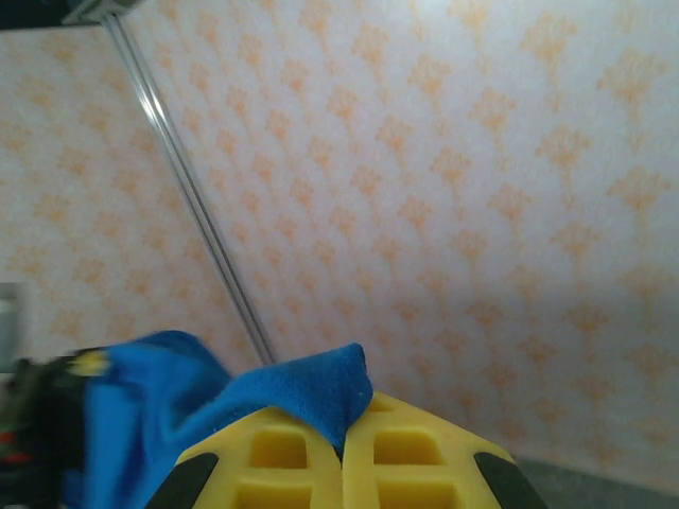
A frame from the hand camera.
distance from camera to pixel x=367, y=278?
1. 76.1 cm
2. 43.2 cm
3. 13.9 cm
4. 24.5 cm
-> 1. 76.1 cm
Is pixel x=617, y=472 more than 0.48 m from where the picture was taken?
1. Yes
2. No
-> 1. Yes
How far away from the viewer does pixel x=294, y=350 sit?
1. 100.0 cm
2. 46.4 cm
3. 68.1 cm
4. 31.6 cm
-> 1. 100.0 cm
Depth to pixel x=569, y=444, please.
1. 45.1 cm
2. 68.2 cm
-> 2. 68.2 cm
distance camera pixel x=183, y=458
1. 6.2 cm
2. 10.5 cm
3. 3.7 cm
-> 1. 6.2 cm
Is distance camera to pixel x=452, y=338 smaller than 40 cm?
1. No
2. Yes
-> 1. No
